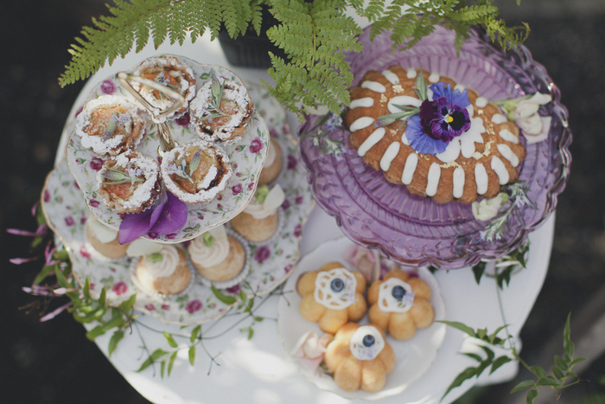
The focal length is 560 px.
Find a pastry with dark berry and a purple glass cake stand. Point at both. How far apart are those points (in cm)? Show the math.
Pastry with dark berry: at (332, 296), depth ≈ 67.9 cm
Purple glass cake stand: at (426, 216), depth ≈ 66.1 cm
Difference in the image plane ≈ 14.7 cm
Depth difference = 67.9 - 66.1 = 1.8 cm
Total distance = √(difference in the image plane² + depth difference²) = √(14.7² + 1.8²) = 14.8 cm
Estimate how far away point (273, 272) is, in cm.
70.4
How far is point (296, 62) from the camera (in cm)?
56.1
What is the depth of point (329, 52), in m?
0.56
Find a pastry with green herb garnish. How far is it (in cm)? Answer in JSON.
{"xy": [196, 171], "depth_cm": 58.1}
